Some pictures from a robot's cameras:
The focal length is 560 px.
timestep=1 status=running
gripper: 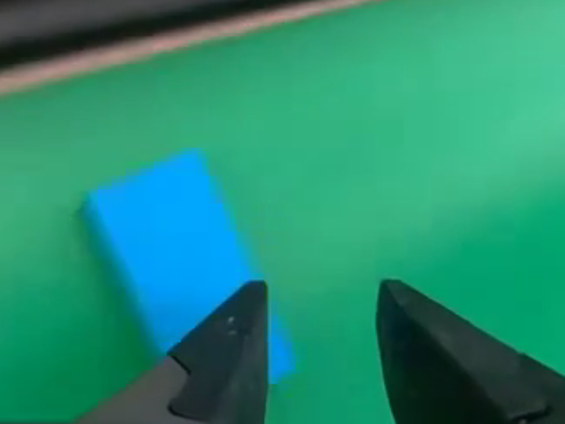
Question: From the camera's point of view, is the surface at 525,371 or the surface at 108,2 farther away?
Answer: It's the surface at 108,2.

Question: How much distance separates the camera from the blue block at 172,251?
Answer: The depth is 128 mm.

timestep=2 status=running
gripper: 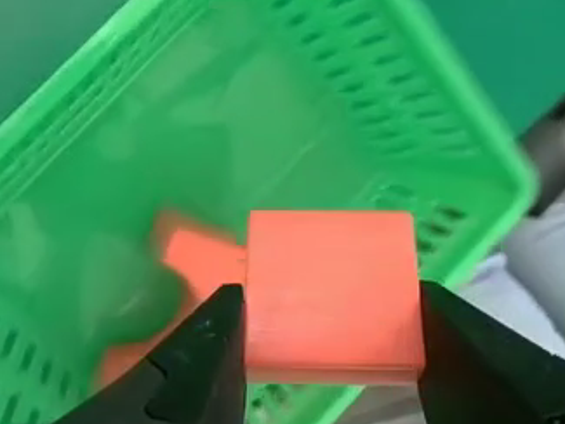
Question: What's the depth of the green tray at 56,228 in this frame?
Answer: Estimated at 172 mm.

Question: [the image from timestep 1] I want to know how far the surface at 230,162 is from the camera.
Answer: 145 mm from the camera.

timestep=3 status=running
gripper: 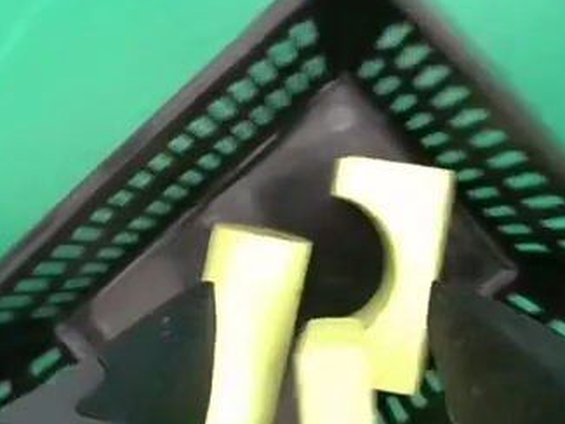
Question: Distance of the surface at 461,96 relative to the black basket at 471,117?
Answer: That's roughly 7 mm.

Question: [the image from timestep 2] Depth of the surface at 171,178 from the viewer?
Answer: Looks like 182 mm.

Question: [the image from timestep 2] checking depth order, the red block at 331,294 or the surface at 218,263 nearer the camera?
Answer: The nearer one is the red block at 331,294.

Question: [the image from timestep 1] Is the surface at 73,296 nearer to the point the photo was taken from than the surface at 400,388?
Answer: no

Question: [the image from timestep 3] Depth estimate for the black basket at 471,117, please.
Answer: Roughly 143 mm from the viewpoint.

